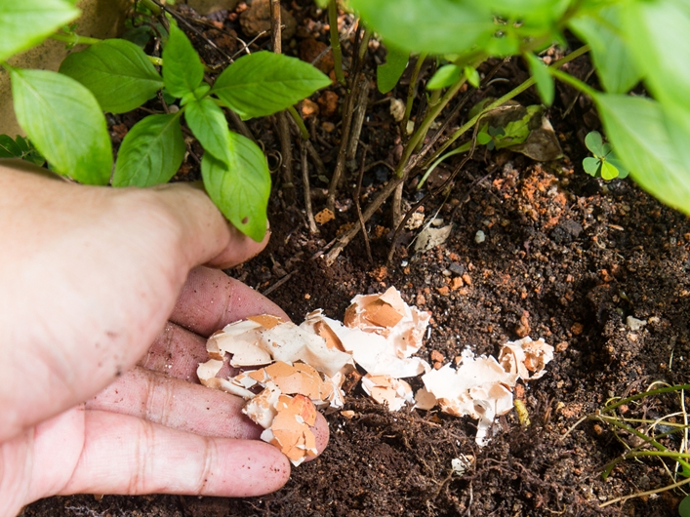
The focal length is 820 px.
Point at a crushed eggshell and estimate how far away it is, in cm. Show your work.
Pixel: (349, 346)
Edge pixels: (198, 368), (543, 371)
Size in pixels = √((543 - 198)² + (371 - 368)²) = 345 px
True size ≈ 9.6 cm
Distance from the camera = focal length · true size / size in pixels = 820 · 9.6 / 345 = 22.8 cm
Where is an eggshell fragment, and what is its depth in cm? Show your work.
Pixel: (472, 392)
Edge pixels: (422, 379), (514, 403)
Size in pixels = √((514 - 422)² + (403 - 379)²) = 95 px
True size ≈ 2.6 cm
Distance from the camera = focal length · true size / size in pixels = 820 · 2.6 / 95 = 22.4 cm
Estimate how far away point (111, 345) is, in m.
0.183
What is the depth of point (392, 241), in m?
0.237
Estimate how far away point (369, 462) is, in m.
0.223
